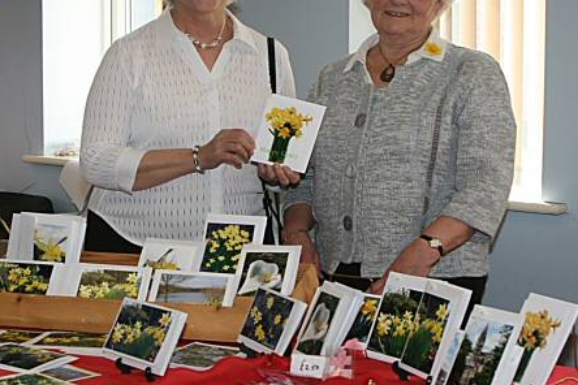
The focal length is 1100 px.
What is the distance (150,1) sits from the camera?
5.68 meters

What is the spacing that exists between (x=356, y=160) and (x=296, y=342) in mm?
492

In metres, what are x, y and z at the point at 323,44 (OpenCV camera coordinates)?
(0.13, -0.58, 4.26)

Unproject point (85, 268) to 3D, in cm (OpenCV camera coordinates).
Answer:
(-43, 16, 230)

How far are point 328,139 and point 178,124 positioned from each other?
14.3 inches

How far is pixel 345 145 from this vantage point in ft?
8.09

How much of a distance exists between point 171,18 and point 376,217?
0.75m

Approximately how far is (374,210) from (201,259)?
401 millimetres

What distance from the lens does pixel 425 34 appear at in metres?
2.48

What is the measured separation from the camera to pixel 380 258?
240 centimetres

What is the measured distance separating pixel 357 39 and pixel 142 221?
1817mm

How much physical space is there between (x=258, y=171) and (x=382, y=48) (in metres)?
0.41

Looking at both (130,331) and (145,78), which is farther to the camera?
(145,78)

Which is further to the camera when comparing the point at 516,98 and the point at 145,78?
the point at 516,98

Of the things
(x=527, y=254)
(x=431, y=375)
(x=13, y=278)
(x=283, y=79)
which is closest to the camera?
(x=431, y=375)

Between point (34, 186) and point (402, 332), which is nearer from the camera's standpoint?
point (402, 332)

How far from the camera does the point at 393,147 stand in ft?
7.82

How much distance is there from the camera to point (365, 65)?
252cm

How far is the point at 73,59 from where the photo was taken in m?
5.80

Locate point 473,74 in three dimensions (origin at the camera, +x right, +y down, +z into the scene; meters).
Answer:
(0.40, -0.26, 2.39)

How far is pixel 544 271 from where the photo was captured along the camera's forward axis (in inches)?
140

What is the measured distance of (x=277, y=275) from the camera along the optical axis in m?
2.19

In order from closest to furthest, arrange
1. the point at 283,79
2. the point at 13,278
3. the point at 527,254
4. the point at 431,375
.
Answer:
1. the point at 431,375
2. the point at 13,278
3. the point at 283,79
4. the point at 527,254
